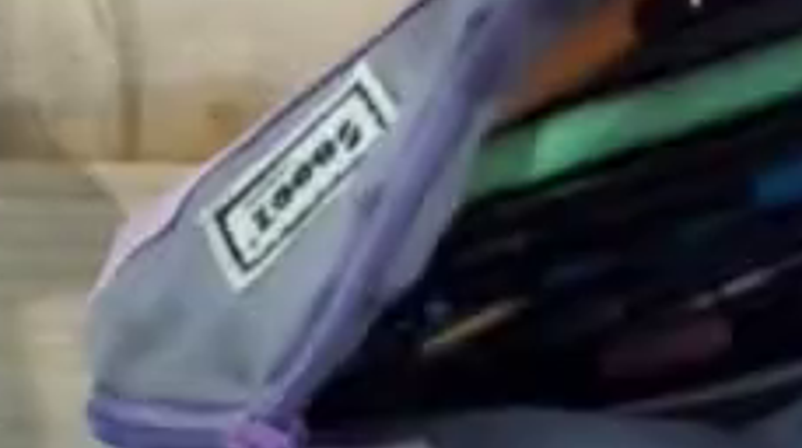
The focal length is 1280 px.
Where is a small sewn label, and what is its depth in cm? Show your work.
Pixel: (292, 183)
Edges: (217, 260), (386, 91)
Span in the image = √((386 − 217)² + (260 − 91)²) = 239 px
Real span ≈ 4.1 cm
Distance from the camera = focal length × real span ÷ span in the image = 1280 × 4.1 ÷ 239 = 22.0 cm
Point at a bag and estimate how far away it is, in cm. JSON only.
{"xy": [239, 288], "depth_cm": 22.0}
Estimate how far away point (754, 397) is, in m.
0.217
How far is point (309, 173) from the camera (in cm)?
22.0
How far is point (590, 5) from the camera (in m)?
0.210
